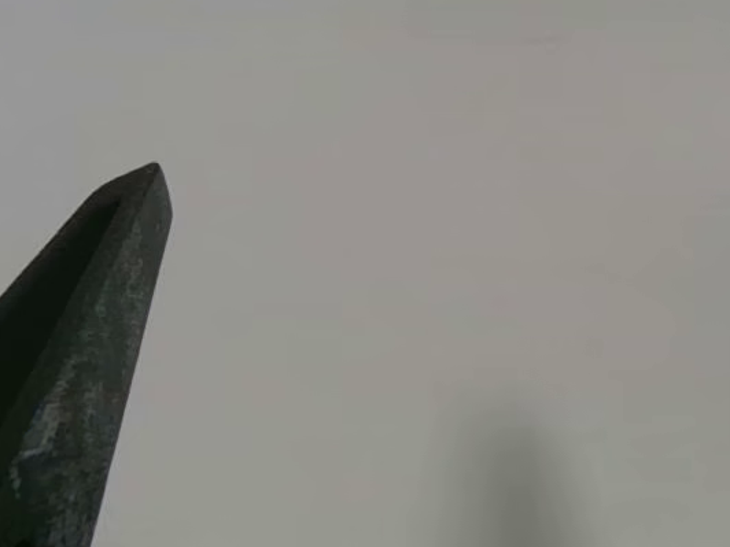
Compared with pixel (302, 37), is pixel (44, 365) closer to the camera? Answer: yes
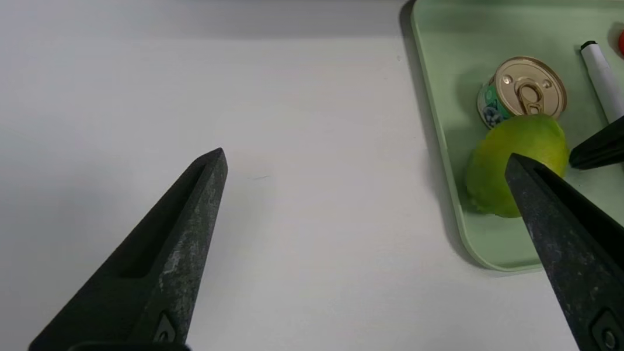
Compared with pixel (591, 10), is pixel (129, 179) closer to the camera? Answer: yes
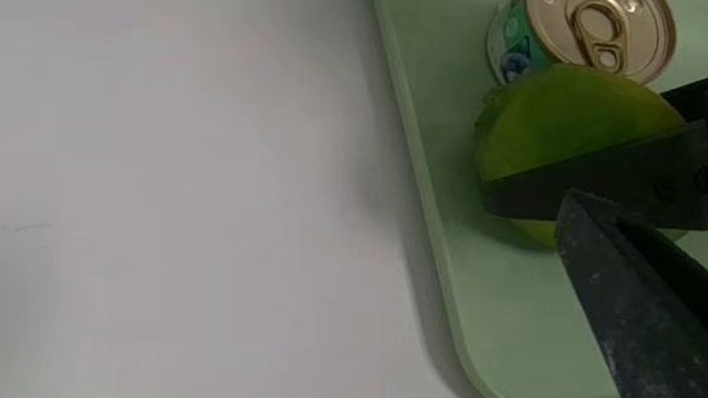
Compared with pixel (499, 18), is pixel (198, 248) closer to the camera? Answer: yes
